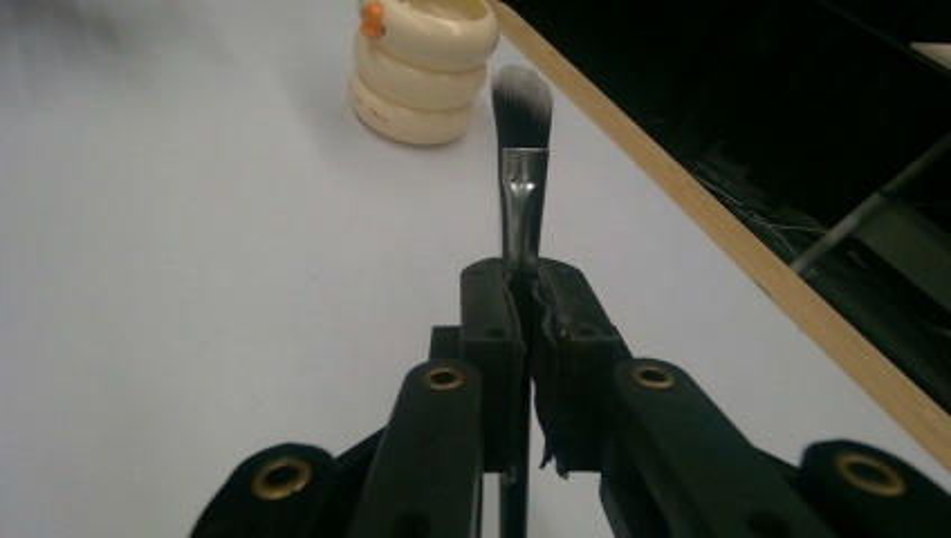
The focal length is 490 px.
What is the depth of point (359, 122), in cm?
38.8
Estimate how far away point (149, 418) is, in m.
0.207
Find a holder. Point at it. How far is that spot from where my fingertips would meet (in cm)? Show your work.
Where the fingertips would meet: pixel (513, 297), depth ≈ 11.2 cm
Holder: pixel (422, 70), depth ≈ 33.9 cm
Ahead = object depth - fingertip depth = 33.9 - 11.2 = 22.7 cm
Right of the fingertips ≈ -4.5 cm
Down from the fingertips ≈ -14.5 cm
Straight-line distance = √(ahead² + right² + down²) = √(22.7² + (-4.5)² + (-14.5)²) = 27.3 cm
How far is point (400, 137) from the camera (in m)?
0.376
